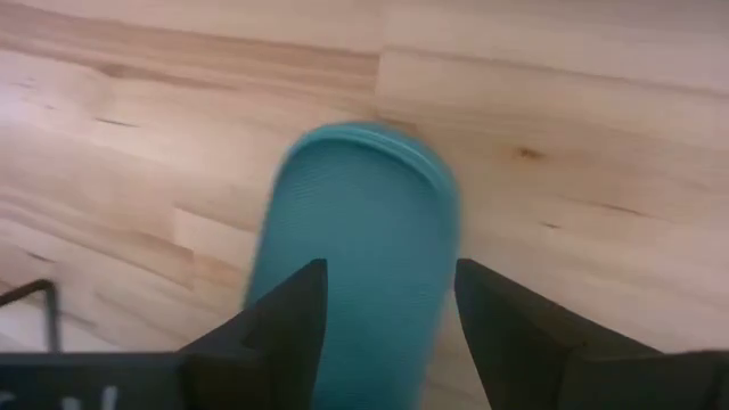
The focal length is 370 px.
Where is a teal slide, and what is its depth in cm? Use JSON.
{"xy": [362, 206], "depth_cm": 15.9}
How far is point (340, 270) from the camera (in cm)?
17.1
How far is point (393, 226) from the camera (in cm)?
15.8
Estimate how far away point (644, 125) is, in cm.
12.8
